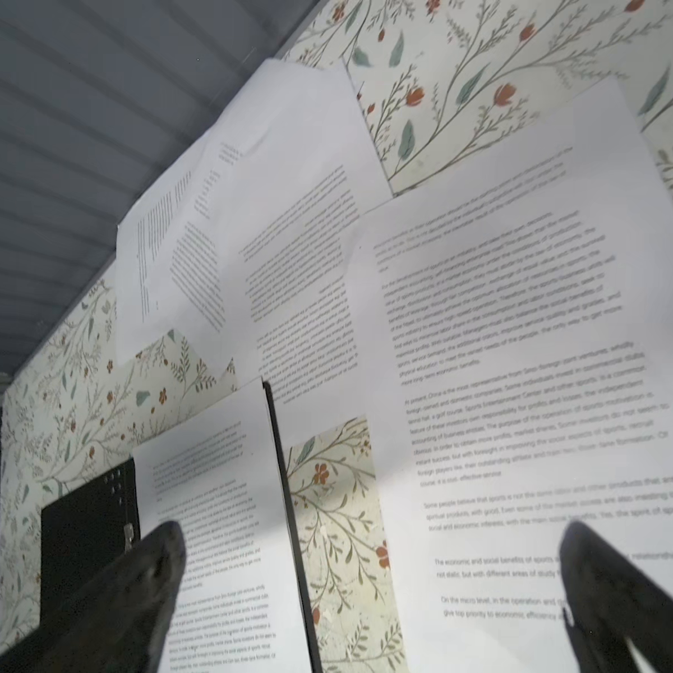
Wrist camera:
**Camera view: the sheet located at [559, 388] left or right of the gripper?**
right

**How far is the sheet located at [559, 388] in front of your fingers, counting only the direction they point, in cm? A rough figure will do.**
12

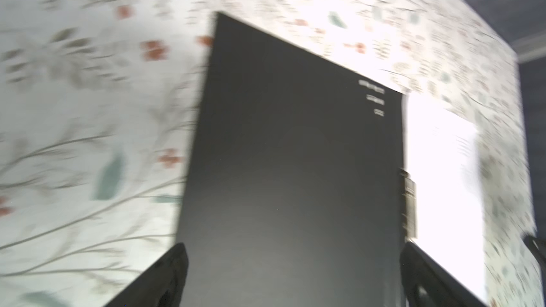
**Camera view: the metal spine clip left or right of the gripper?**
right

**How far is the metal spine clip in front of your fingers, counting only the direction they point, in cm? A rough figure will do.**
15

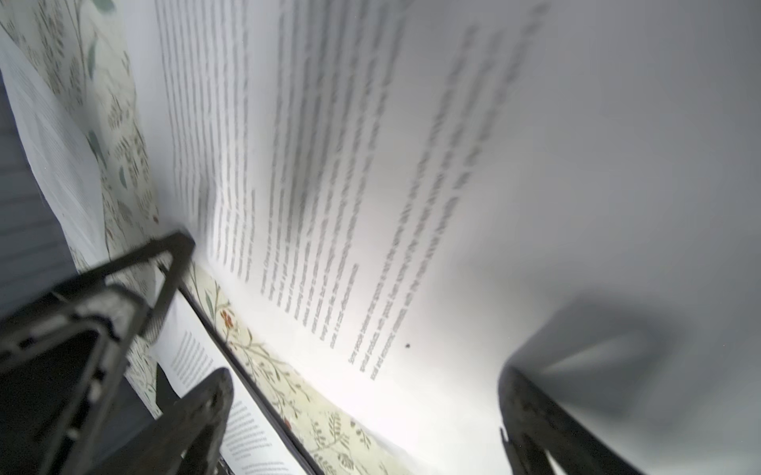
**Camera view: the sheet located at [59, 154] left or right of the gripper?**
left

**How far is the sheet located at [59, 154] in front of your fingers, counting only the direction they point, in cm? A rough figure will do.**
25

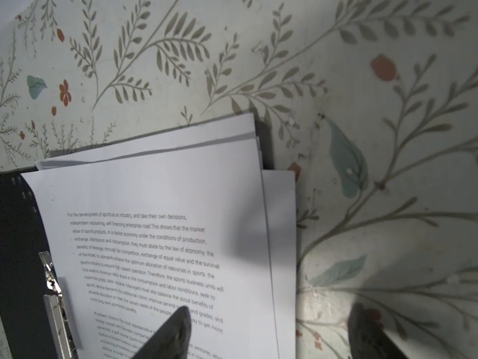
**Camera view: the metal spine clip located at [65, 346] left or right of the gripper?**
left

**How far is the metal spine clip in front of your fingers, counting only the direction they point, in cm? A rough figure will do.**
6

